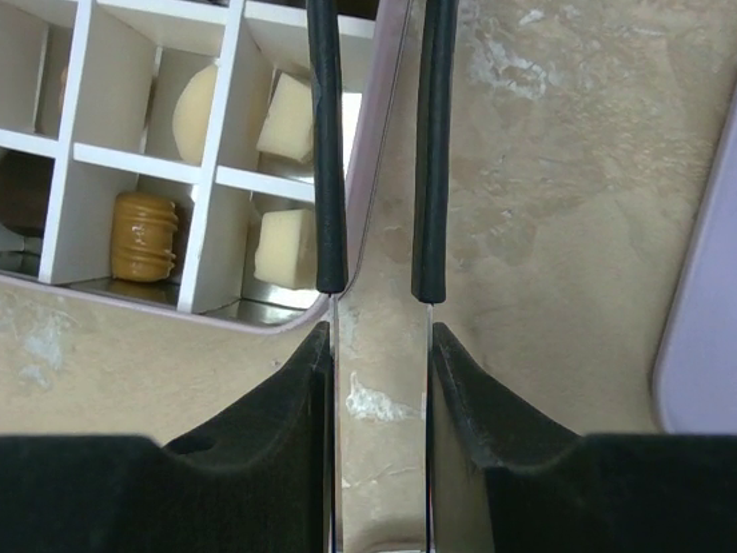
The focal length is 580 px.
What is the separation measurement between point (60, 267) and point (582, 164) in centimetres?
18.1

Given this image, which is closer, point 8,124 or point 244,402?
point 244,402

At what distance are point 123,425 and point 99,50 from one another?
14.4cm

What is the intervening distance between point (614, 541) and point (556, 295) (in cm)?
19.2

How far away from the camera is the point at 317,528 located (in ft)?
0.301

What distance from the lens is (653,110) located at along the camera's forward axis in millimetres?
207

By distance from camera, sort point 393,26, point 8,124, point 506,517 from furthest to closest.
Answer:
point 8,124 > point 393,26 > point 506,517

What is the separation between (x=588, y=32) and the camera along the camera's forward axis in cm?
20.7

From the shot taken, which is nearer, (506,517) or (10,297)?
(506,517)

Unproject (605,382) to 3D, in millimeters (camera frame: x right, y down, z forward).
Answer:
(90, 40, 216)

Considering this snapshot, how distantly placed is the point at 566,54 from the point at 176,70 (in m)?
0.143

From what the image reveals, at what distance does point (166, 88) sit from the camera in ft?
0.703

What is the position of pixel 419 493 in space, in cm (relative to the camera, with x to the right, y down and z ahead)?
(2.0, 8.5, 22.8)

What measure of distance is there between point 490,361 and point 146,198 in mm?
139

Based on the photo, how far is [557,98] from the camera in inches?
8.27

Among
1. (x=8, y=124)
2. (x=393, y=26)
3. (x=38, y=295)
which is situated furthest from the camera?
(x=38, y=295)

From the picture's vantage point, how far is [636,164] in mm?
209

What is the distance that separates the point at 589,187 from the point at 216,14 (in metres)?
0.140

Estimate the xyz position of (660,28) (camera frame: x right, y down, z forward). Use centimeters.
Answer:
(10.6, -9.0, 20.4)

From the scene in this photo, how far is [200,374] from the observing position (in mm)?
234

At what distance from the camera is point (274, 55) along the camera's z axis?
18.7 centimetres

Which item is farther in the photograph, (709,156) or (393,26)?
(709,156)

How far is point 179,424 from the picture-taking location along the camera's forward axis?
236 millimetres
